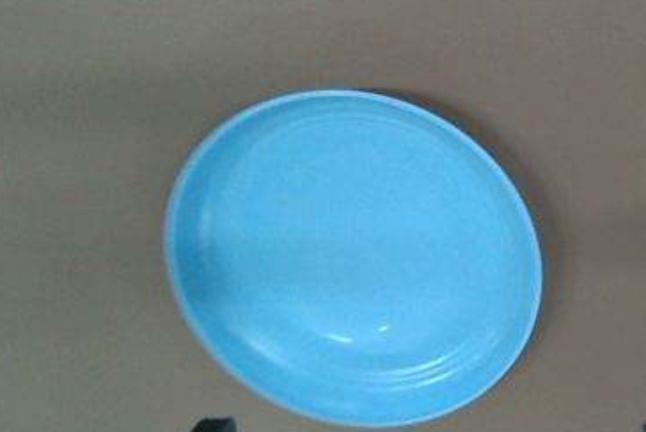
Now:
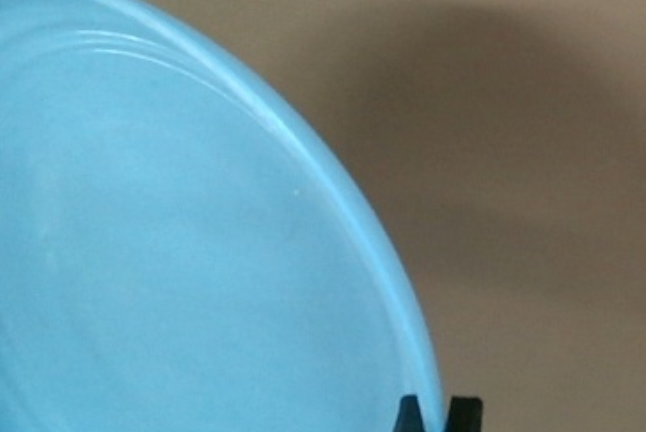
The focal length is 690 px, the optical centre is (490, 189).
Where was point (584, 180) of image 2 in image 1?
[456, 111]
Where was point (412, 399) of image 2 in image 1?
on the gripper
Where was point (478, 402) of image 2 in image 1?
on the gripper
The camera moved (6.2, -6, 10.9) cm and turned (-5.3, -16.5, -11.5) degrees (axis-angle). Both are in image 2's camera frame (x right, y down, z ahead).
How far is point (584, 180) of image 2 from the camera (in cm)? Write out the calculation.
Match in image 1: (456, 111)
Lens distortion: small
Without the rotation = (456, 111) rotated by (5.3, 16.5, 11.5) degrees = (682, 57)
Shift in y = 57 − 180 = -123 px
Pixels from centre = 57 − 189 = -132 px
Depth = (focal length × move down − pixels from centre × move ahead) ÷ shift = (690 × (-6) − (-132) × 10.9) ÷ (-123) = (-4140 − (-1438.8)) ÷ (-123) = -2701.2 ÷ (-123) = 22.0 cm
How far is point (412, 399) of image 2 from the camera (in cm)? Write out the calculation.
Match in image 1: it moves with the camera, so can't triangulate
Depth by eye ≈ 15.3 cm
